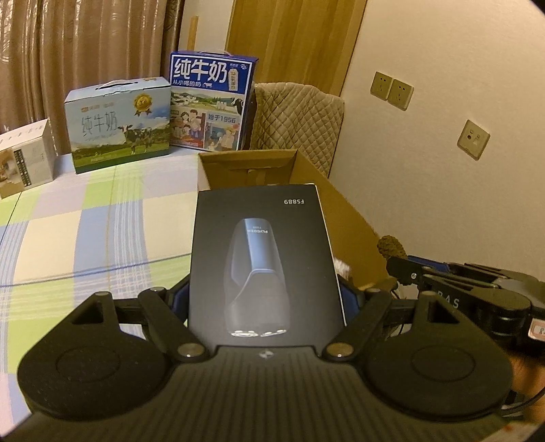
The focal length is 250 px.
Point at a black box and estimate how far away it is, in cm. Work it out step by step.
Position in the image: (264, 286)
Opposite edges: (191, 267), (334, 268)
Span in pixels = √((334 − 191)² + (268 − 267)²) = 143 px
Physical span ≈ 7.5 cm
Distance = focal length × physical span ÷ span in pixels = 250 × 7.5 ÷ 143 = 13.1 cm
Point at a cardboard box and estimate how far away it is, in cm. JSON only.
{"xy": [118, 121], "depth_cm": 51.2}
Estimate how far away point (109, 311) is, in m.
0.07
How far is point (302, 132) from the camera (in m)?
0.88
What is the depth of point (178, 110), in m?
0.63
